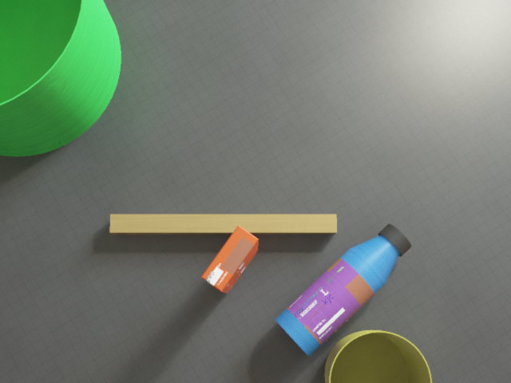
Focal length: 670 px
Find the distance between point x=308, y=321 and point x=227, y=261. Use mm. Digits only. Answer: 114
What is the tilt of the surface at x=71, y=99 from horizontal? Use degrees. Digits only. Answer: 90
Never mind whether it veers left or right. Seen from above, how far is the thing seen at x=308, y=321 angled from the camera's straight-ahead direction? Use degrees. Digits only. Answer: 47
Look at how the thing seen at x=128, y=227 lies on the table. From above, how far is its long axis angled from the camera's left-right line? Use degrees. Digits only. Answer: 0
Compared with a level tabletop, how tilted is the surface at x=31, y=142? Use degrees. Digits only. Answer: 90
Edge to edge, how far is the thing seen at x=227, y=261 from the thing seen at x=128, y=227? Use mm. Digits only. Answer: 4
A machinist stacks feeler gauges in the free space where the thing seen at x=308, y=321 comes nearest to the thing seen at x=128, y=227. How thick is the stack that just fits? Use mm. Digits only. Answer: 19
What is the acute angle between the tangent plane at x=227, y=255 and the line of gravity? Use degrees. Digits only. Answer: 90
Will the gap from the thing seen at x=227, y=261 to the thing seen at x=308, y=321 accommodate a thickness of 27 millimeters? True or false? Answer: true
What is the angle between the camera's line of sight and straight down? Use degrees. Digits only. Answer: 9
